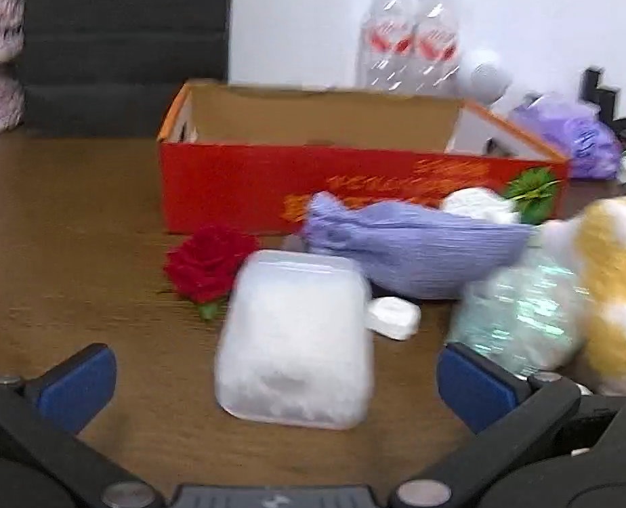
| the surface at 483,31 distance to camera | 65.4 cm |
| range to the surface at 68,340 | 23.8 cm |
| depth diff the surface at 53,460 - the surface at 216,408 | -14.9 cm |
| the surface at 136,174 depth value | 44.5 cm |
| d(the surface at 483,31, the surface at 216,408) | 65.4 cm |
